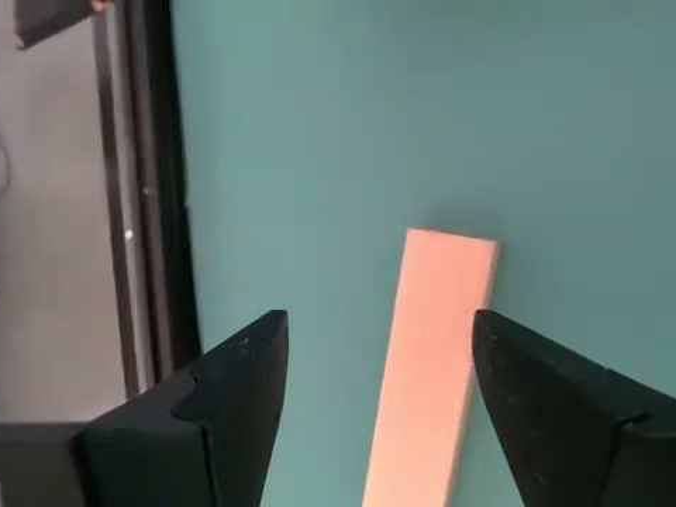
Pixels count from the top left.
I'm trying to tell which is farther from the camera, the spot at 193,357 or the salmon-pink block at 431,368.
I'd go with the spot at 193,357.
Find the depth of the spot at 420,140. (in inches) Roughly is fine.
Close to 6 in.
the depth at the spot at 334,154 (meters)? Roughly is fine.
Estimated at 0.18 m.
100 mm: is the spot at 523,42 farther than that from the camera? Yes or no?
Yes.
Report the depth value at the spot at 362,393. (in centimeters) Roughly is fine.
Looks like 18 cm.
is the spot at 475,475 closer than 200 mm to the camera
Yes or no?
Yes.
